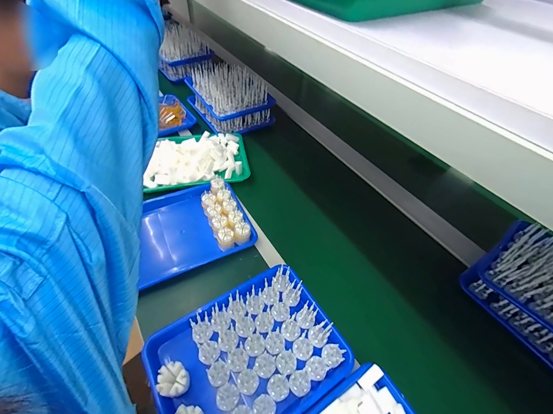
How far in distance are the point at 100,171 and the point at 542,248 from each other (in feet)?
2.60

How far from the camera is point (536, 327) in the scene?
0.54 m

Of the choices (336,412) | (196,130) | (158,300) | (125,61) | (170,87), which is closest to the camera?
(125,61)

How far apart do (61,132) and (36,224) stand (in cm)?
6.8

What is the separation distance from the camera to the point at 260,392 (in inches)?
18.02

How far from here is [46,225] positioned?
0.17 metres

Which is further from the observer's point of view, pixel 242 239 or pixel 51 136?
pixel 242 239

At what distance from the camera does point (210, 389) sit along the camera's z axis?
0.47 m

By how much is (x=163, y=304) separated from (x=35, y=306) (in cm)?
46.9

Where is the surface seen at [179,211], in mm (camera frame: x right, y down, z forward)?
(-266, 12, 713)

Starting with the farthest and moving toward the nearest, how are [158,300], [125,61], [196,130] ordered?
1. [196,130]
2. [158,300]
3. [125,61]

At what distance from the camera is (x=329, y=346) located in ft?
1.65

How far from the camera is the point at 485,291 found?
0.59 metres

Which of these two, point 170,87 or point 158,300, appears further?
point 170,87

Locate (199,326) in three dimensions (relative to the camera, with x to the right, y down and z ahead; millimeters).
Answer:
(-149, 232, 504)

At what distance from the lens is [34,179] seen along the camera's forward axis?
182mm

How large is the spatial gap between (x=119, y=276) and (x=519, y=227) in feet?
2.66

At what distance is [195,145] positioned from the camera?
2.762 ft

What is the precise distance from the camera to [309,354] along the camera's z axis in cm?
49.1

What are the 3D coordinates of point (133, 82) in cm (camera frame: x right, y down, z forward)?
(-13.9, -12.0, 25.2)

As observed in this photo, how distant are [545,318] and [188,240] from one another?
76.6 cm

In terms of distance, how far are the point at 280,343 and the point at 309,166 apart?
2.742 feet

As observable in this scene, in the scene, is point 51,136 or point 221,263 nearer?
point 51,136
